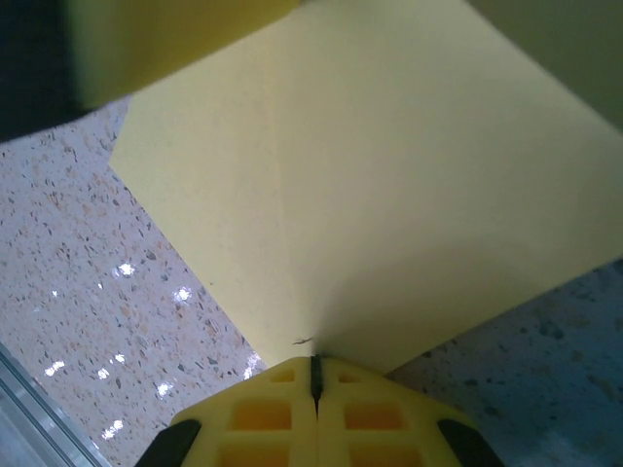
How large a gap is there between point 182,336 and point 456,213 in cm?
9.4

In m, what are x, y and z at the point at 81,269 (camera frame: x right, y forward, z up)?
(-0.089, 0.144, -0.012)

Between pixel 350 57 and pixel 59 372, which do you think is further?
pixel 59 372

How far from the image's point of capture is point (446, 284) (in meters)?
0.07

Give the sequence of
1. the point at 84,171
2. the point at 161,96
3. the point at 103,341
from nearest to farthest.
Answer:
the point at 161,96, the point at 84,171, the point at 103,341

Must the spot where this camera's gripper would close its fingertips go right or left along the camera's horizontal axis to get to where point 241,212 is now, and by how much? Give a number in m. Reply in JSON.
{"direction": "left", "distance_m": 0.019}

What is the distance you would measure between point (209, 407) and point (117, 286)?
85mm

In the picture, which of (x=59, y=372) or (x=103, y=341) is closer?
(x=103, y=341)

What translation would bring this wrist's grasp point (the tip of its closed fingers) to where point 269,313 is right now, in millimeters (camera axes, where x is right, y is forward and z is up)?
(-13, 5, 15)

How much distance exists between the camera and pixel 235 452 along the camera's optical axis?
2.31 inches

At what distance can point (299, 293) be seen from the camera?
0.297ft

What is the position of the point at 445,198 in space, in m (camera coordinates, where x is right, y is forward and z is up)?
(0.023, 0.067, 0.007)

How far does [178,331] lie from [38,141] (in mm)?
85

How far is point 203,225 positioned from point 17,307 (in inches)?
6.17

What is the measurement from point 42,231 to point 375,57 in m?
0.15

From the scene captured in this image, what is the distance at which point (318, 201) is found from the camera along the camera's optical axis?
81mm

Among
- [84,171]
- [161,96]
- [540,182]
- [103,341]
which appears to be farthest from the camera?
[103,341]

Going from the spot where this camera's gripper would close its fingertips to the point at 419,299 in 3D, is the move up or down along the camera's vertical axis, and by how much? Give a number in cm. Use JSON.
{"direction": "up", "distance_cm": 2.3}

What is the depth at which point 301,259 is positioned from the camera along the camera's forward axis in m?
0.09

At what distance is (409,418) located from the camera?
0.210 ft

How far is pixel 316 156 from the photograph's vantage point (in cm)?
7.8

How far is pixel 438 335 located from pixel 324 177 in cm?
3.9

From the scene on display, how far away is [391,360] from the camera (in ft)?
0.27

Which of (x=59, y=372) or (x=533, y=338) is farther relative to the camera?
(x=59, y=372)

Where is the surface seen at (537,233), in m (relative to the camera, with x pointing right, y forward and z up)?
(0.036, 0.061, 0.001)

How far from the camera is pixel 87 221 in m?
0.13

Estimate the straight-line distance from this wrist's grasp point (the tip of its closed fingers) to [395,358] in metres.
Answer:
0.02
